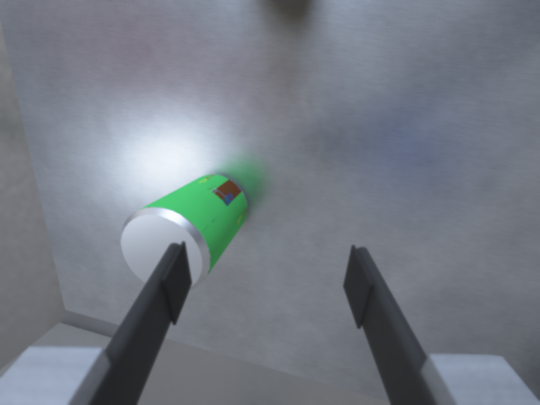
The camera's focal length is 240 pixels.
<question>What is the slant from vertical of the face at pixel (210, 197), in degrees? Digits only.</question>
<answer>0</answer>
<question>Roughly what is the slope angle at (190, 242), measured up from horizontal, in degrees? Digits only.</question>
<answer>1</answer>
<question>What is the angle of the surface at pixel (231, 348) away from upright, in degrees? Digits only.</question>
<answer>90</answer>
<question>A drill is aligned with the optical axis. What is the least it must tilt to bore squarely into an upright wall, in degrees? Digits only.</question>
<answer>67</answer>
